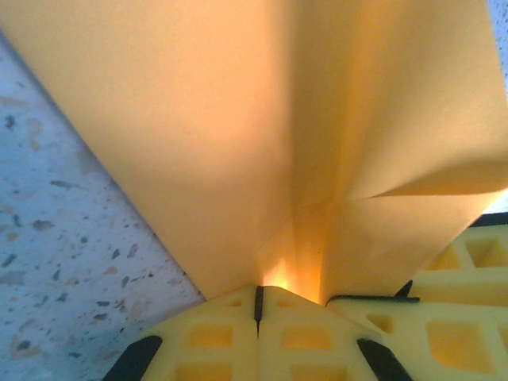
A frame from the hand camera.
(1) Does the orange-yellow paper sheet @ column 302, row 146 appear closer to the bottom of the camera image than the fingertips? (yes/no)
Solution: No.
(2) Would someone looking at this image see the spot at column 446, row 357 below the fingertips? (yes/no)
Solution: Yes.
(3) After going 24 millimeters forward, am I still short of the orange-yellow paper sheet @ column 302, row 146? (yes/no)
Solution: No
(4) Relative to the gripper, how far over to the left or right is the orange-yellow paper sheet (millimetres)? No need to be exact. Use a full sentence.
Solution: The left/right gap between the gripper fingers and the orange-yellow paper sheet measures 11 millimeters right.
